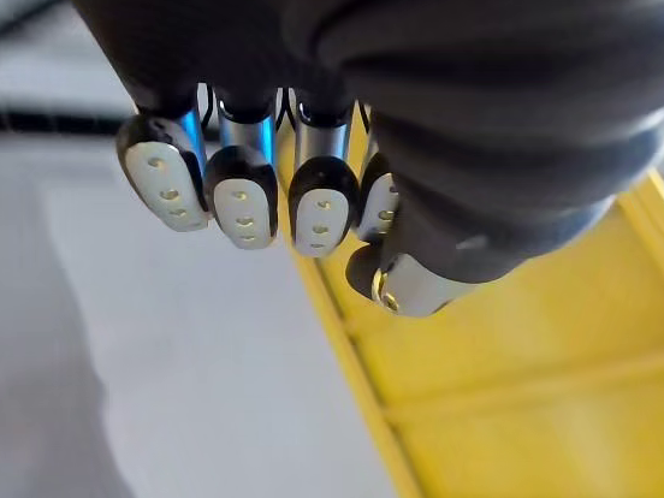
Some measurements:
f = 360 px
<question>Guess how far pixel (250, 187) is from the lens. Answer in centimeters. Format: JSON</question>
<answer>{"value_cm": 11.0}</answer>
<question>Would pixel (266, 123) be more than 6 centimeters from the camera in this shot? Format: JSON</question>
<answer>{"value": true}</answer>
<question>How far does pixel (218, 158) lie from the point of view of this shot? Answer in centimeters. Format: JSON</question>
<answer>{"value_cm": 10.7}</answer>
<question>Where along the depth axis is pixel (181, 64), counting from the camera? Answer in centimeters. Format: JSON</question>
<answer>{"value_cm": 7.4}</answer>
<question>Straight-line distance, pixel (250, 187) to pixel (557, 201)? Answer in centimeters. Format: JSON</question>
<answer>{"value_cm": 8.0}</answer>
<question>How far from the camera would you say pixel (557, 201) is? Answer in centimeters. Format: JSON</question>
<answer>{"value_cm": 6.1}</answer>
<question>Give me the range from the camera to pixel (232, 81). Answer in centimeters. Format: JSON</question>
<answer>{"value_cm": 7.7}</answer>
